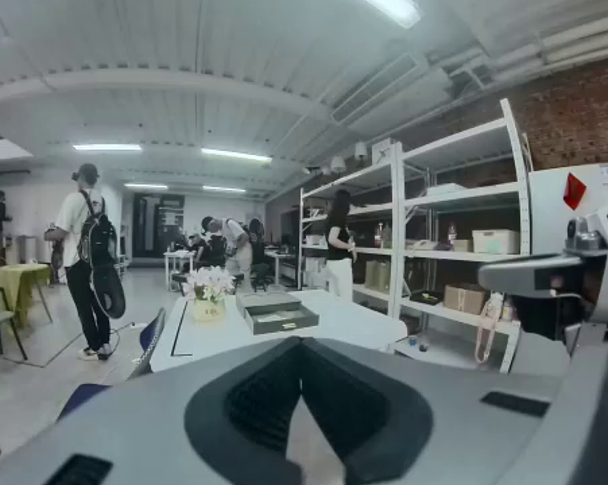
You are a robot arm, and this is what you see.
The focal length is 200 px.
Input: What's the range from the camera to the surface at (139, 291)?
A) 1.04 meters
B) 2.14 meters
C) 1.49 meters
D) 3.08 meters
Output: D
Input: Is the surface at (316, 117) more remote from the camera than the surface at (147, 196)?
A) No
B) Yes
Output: A
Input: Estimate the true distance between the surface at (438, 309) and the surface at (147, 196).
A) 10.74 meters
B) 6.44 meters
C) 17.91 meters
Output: B
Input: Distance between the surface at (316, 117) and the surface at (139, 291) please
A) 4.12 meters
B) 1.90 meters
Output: A
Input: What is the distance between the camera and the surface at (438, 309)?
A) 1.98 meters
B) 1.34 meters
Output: B
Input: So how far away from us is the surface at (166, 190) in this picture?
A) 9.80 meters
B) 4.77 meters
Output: B
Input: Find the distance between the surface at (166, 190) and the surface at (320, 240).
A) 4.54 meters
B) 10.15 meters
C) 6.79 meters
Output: A
